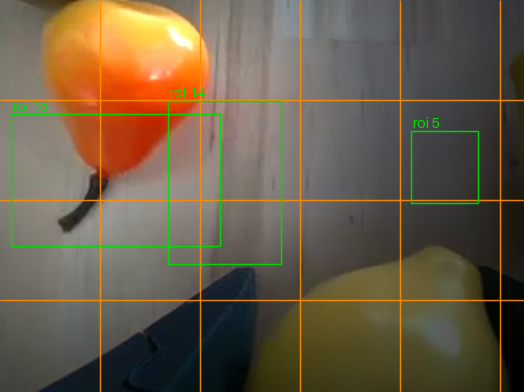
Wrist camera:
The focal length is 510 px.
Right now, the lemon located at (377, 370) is 3.8 cm from the gripper tips.
